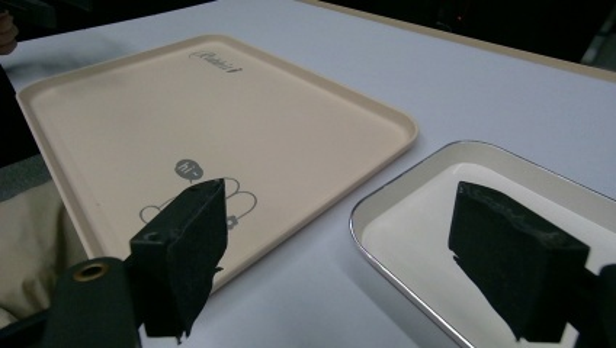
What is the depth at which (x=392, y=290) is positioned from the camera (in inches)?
7.15

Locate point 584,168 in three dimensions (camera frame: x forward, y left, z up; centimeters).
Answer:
(25.4, -22.5, 0.4)

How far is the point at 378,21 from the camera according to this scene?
541mm

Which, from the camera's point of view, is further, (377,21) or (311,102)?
(377,21)

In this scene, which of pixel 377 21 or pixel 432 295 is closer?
pixel 432 295

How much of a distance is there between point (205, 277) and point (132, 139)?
0.266 meters

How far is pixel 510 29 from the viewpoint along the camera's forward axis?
1474mm

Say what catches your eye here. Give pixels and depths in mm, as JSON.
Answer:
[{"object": "small tray", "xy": [406, 189], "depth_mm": 231}, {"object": "beige tray", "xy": [218, 123], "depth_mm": 314}]

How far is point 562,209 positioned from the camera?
0.221m

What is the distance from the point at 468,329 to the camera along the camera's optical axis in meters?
0.165

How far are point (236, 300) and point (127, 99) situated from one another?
29.0 centimetres

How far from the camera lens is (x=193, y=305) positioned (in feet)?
0.239

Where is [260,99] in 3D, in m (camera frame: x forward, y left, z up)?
(0.346, 0.051, 0.082)

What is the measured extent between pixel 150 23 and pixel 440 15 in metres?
1.629

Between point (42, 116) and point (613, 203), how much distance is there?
50.5 cm

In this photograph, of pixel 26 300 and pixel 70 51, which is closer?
pixel 26 300

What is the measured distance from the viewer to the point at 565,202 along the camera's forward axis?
22.1 cm

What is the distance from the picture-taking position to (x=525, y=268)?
68 millimetres
